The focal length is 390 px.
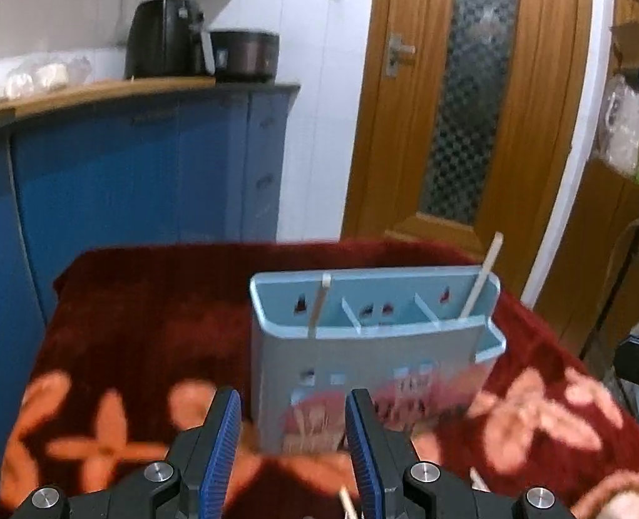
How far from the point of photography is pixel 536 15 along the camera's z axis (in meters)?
1.104

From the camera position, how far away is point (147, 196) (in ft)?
2.666

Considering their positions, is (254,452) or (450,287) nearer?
(254,452)

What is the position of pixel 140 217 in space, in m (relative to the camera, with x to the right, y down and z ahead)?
(-0.401, -0.102, 0.806)

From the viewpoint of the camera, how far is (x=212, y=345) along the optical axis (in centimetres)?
33.7

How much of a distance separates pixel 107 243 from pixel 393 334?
691mm

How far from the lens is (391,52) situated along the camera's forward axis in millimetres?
1344

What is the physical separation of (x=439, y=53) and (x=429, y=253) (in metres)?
1.115

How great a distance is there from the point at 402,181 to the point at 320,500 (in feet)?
4.791

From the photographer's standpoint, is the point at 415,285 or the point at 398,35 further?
the point at 398,35

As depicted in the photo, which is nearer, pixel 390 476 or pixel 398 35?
pixel 390 476

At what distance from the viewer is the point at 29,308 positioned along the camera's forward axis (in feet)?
1.731

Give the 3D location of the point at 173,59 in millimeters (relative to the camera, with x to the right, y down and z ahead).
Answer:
(-428, -617, 1002)

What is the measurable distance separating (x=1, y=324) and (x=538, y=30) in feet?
5.955

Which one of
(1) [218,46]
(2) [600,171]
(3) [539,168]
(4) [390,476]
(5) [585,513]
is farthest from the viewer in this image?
(3) [539,168]

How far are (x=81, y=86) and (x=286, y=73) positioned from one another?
0.915 metres

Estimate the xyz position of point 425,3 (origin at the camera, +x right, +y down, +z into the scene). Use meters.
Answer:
(0.421, -0.999, 1.221)

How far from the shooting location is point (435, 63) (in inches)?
51.99

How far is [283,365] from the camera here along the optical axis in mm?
209

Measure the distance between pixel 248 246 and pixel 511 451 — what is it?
402 millimetres

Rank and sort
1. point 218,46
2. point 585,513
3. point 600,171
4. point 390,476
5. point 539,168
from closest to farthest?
point 390,476, point 585,513, point 600,171, point 218,46, point 539,168

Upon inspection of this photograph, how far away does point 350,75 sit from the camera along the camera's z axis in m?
1.425

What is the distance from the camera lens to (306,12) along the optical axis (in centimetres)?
134.6
